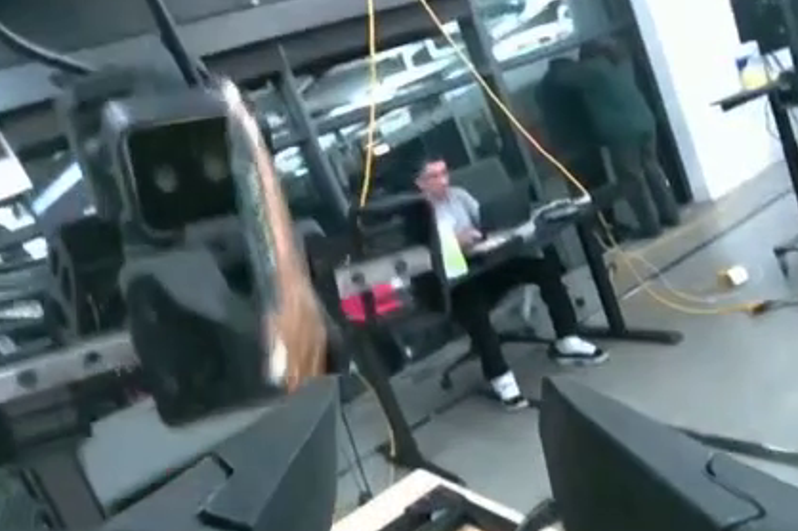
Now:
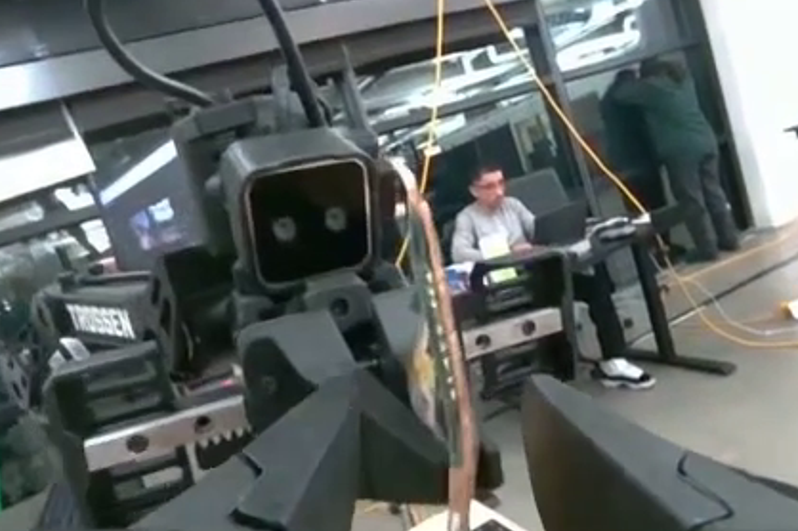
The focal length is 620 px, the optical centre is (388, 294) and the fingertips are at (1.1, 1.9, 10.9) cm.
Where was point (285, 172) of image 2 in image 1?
[161, 126]
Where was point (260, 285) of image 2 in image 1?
[145, 235]
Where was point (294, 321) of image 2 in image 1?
[174, 258]
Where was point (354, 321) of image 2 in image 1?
[233, 260]
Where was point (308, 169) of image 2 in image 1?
[184, 123]
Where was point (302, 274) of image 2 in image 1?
[185, 221]
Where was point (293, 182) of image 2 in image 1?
[171, 137]
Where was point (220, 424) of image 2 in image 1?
[109, 359]
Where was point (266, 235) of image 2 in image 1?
[149, 188]
